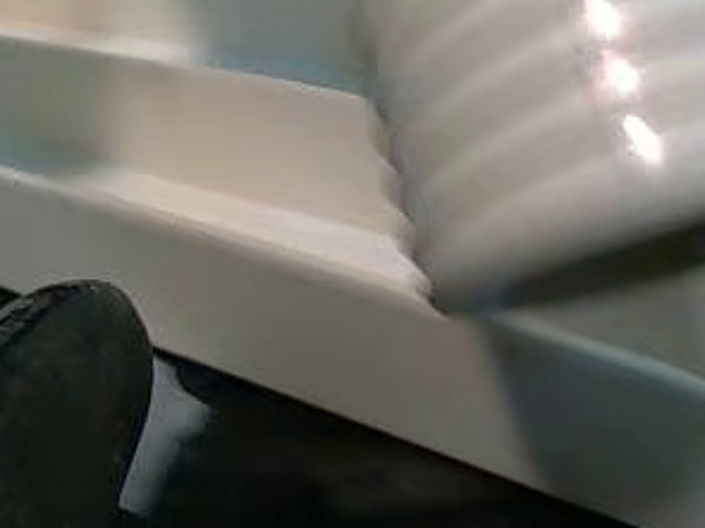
* **point (x=507, y=381) or point (x=13, y=364) farther away:** Point (x=507, y=381)
* **point (x=168, y=507) camera depth:** 16 cm
* **point (x=538, y=393) to point (x=168, y=218) straight line:** 7 cm
* **farther target (point (x=584, y=80), point (x=168, y=218)):** Point (x=168, y=218)
* **point (x=624, y=89)/point (x=538, y=393) closer to camera:** Point (x=624, y=89)
* **measured distance point (x=13, y=364) to point (x=584, y=80):** 5 cm
